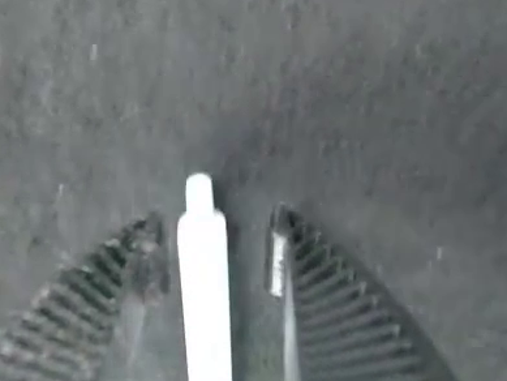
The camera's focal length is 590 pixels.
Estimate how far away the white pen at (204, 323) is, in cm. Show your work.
True span: about 1.0 cm
Edges: (184, 324), (230, 322)
Apparent span = sqrt((230 - 184)^2 + (324 - 322)^2) = 46 px
Distance = focal length * true span / apparent span = 590 * 1.0 / 46 = 12.8 cm
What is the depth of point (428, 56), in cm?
12.1
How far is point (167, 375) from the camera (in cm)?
15.5
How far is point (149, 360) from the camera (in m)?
0.153
